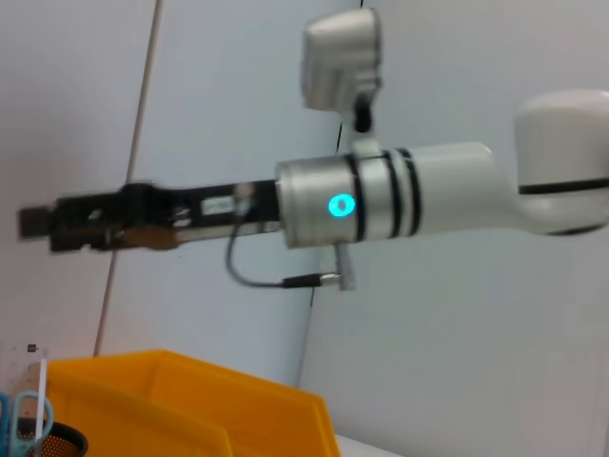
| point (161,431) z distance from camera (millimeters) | 396 |
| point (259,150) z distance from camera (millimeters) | 694 |
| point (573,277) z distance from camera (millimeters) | 718 |
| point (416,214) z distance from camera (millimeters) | 345 |
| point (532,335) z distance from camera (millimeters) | 730 |
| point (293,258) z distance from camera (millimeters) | 811 |
